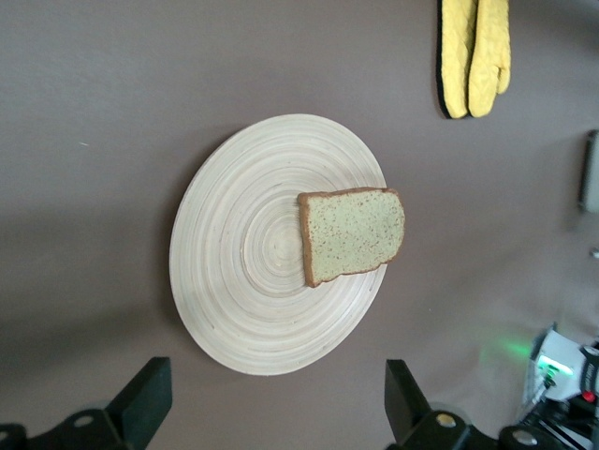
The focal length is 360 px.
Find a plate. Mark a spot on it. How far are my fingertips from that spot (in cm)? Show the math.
Where the fingertips would meet: pixel (279, 366), depth: about 16.4 cm
Plate: pixel (235, 254), depth: about 38.7 cm
Forward = object depth - fingertip depth = 38.7 - 16.4 = 22.3 cm
Right of the fingertips: about -6.1 cm
Down from the fingertips: about -3.5 cm
Total distance = sqrt(forward^2 + right^2 + down^2) = sqrt(22.3^2 + (-6.1)^2 + (-3.5)^2) = 23.4 cm
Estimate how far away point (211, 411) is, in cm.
41.7
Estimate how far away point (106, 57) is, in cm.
29.4
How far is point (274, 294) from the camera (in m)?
0.43
